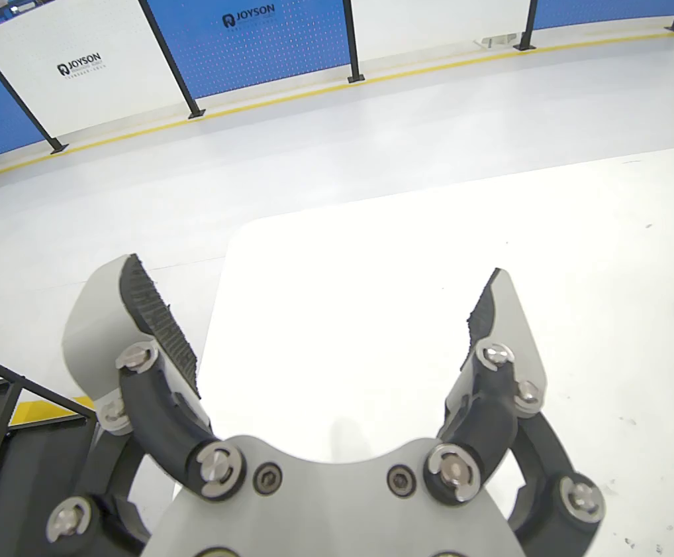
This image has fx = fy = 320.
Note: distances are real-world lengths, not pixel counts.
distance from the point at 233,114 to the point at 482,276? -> ~2.81 m.
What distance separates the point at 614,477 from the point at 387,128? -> ~2.08 m.
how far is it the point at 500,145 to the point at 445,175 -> ~0.40 m.
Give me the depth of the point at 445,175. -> ~1.59 m.
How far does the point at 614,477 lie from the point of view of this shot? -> ~0.24 m.
